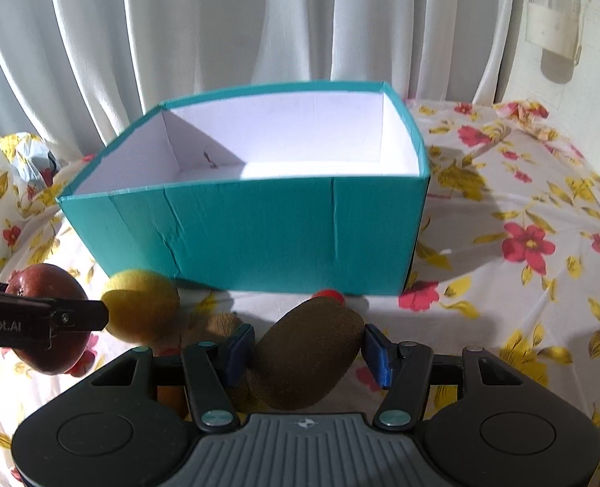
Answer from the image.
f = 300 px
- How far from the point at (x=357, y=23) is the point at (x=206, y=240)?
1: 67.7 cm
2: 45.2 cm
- 2
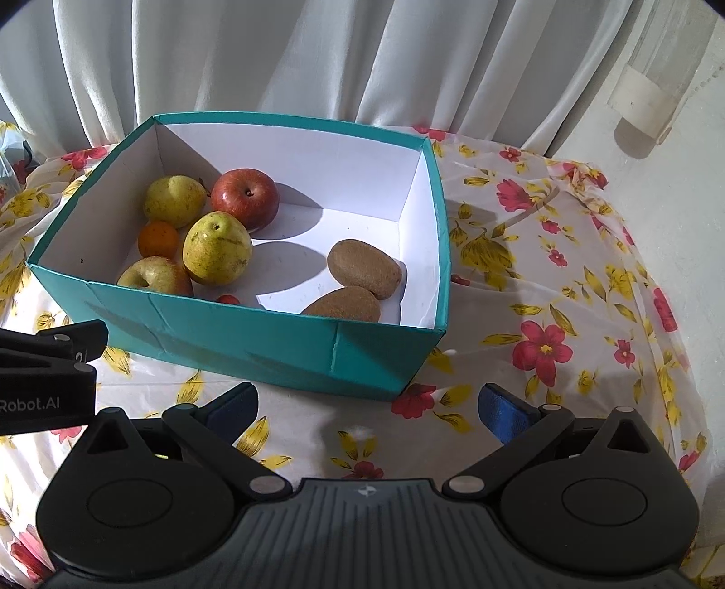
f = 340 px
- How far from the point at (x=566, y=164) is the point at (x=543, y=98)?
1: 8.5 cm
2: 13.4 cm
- 2
